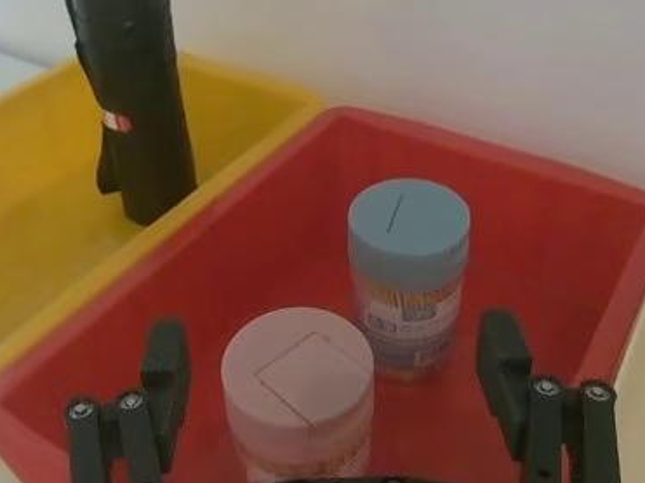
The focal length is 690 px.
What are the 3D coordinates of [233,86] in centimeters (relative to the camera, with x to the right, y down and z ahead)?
(-5.1, -9.1, 39.2)

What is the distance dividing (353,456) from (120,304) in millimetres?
104

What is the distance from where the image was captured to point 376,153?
0.353 meters

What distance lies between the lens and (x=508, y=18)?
331mm

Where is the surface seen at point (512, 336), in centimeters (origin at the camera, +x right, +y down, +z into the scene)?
(4.6, 2.3, 16.7)

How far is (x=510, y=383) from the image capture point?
15.8 centimetres

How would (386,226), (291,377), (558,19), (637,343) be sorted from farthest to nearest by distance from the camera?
1. (558,19)
2. (386,226)
3. (637,343)
4. (291,377)

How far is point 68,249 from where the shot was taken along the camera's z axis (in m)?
0.377

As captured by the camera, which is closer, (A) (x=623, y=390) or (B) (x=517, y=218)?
(A) (x=623, y=390)

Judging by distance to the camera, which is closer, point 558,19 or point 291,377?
point 291,377

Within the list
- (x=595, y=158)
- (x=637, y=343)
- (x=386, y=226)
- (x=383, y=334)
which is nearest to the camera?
(x=637, y=343)

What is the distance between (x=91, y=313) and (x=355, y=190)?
0.166m

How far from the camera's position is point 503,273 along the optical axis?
34.9 cm

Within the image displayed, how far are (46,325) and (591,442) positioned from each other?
0.187 meters

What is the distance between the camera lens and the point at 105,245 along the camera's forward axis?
14.90 inches

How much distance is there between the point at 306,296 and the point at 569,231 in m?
0.129

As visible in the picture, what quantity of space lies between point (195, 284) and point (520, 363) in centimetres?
16.7

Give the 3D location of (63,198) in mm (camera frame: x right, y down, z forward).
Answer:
(-156, -26, 407)

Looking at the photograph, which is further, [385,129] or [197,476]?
[385,129]

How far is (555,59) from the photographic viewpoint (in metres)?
0.330

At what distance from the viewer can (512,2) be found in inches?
12.81

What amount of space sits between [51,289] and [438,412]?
0.206 m

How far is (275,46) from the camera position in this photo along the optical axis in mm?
419
